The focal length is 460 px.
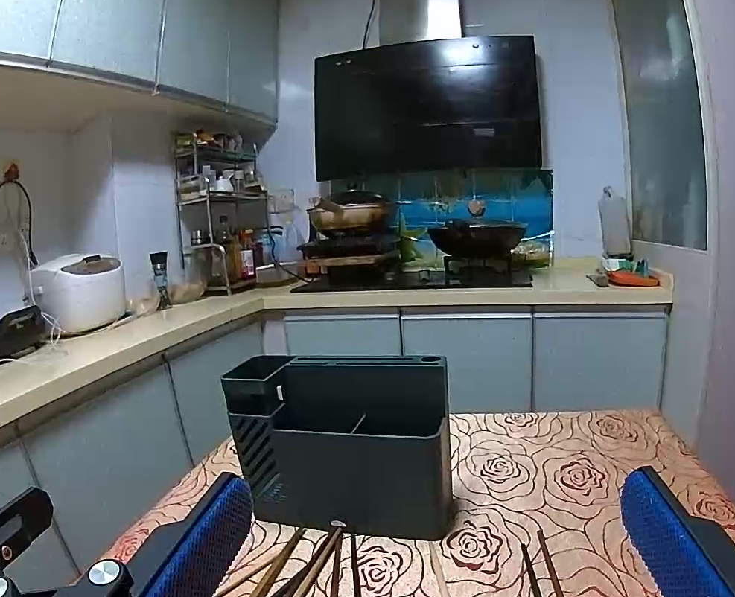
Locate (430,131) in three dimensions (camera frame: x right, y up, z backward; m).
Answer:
(0.215, 0.619, -1.601)

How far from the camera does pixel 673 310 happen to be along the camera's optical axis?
102.1 centimetres

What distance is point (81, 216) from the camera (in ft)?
4.392

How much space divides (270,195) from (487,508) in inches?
69.19

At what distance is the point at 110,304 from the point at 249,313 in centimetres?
42.5

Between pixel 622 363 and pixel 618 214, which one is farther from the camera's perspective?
pixel 618 214

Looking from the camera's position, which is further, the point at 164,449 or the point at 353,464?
the point at 164,449

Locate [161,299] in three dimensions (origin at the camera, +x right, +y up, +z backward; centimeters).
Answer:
(-66.7, 1.1, -138.1)

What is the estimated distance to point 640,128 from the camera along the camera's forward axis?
1.295 metres

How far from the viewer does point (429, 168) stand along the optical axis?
163.1 cm

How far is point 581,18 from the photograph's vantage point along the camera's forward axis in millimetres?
1454

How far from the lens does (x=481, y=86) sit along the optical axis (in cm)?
151.5

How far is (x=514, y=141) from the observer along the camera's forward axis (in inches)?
59.79

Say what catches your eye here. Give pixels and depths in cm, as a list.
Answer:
- dark grey utensil holder [351,449]: 39.3 cm
- rose-patterned table [590,471]: 46.5 cm

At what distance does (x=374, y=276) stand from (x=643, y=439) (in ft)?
3.567

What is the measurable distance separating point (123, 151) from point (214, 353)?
2.484ft

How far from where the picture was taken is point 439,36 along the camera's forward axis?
5.116 feet
